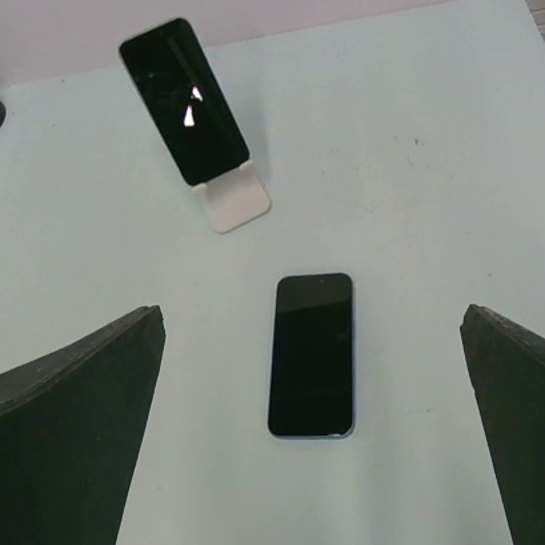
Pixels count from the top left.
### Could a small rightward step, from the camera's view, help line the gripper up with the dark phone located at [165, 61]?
No.

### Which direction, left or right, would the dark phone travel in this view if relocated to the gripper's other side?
Right.

